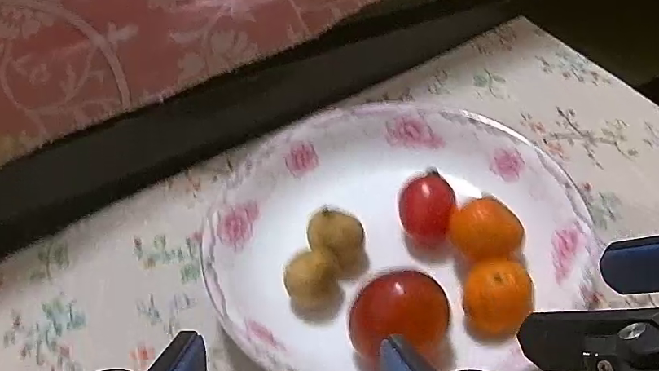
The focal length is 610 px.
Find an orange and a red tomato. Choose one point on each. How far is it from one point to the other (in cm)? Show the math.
Orange: pixel (485, 227), depth: about 26.6 cm
Red tomato: pixel (427, 202), depth: about 28.9 cm
Gap across the image: about 2.5 cm
Depth gap = 28.9 - 26.6 = 2.3 cm
Straight-line distance = sqrt(gap across the image^2 + depth gap^2) = sqrt(2.5^2 + 2.3^2) = 3.4 cm
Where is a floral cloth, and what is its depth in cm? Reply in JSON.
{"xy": [101, 294], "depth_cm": 30.8}
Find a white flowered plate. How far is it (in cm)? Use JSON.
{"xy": [345, 158], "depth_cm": 33.9}
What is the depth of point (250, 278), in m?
0.287
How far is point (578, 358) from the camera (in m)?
0.154
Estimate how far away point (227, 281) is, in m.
0.274
